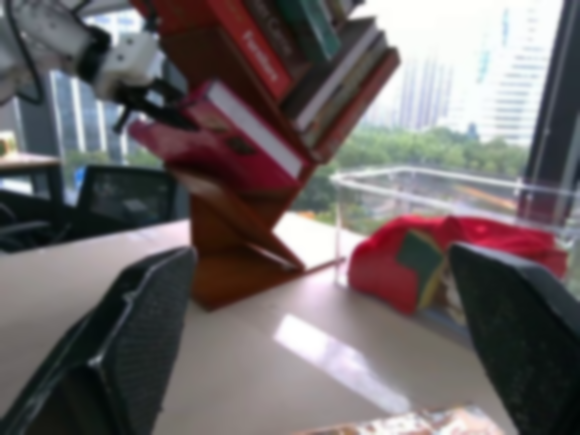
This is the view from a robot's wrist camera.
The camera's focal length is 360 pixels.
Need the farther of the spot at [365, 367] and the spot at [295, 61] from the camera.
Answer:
The spot at [295, 61]
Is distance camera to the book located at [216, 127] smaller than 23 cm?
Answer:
No
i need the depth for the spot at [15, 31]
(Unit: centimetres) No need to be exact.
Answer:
37 cm
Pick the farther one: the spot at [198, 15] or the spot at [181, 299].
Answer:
The spot at [198, 15]
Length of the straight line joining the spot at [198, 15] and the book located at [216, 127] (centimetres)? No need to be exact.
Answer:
13 cm
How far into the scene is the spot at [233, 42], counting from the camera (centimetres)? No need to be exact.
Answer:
41 cm
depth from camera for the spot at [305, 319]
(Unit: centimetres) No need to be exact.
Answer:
47 cm
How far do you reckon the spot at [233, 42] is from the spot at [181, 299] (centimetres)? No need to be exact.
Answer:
40 cm
